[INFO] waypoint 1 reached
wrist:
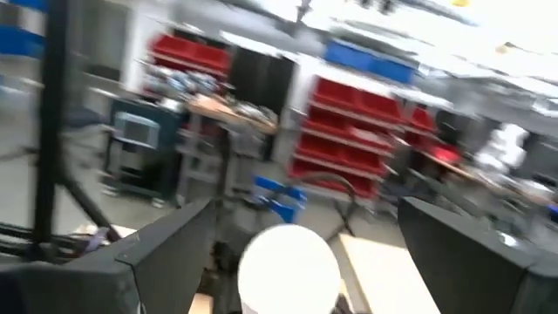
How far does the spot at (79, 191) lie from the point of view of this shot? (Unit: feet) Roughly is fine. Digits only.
2
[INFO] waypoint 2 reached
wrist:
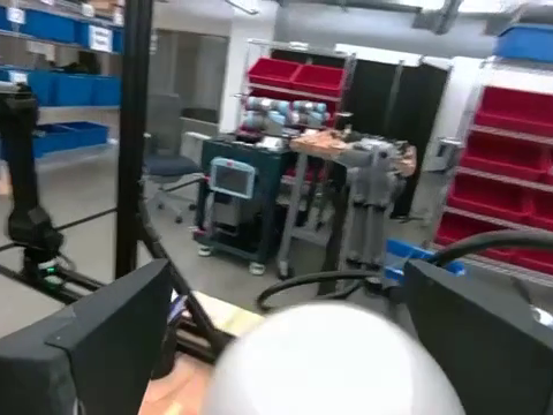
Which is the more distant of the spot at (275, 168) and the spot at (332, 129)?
spot at (332, 129)
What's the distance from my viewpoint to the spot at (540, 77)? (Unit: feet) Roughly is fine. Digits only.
10
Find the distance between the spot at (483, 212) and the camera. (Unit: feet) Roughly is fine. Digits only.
10
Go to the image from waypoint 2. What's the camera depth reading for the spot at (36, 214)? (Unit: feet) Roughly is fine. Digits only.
2
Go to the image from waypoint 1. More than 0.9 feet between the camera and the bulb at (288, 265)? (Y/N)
N.
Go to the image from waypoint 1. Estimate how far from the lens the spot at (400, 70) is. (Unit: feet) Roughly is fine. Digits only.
11
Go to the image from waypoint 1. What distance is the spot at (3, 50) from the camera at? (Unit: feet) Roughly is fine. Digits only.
10
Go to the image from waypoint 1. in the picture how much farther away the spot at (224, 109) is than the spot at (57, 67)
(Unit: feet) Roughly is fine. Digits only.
7
